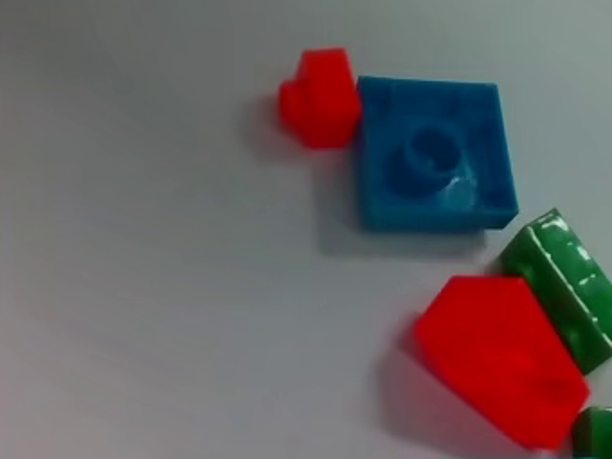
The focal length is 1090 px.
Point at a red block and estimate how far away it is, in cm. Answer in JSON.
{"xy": [485, 337], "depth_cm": 20.8}
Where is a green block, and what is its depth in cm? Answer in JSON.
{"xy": [580, 301], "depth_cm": 21.9}
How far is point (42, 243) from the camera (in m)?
0.209
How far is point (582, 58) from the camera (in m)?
0.268
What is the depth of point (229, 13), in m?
0.245
